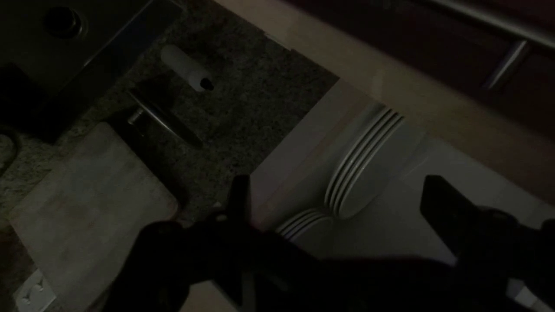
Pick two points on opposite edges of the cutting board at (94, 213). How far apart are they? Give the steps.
Actual span ≈ 37.5 cm
Edge pixels: (39, 268), (144, 164)
Span in pixels = √((144 - 39)² + (268 - 164)²) = 148 px
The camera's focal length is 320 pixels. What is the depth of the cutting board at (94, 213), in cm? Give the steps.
Distance = focal length · actual span / span in pixels = 320 · 37.5 / 148 = 81.1 cm
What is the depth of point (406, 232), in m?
0.63
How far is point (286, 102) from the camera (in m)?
0.85
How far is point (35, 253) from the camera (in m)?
0.83
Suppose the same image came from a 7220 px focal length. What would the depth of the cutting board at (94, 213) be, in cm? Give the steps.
Distance = focal length · actual span / span in pixels = 7220 · 37.5 / 148 = 1829.4 cm
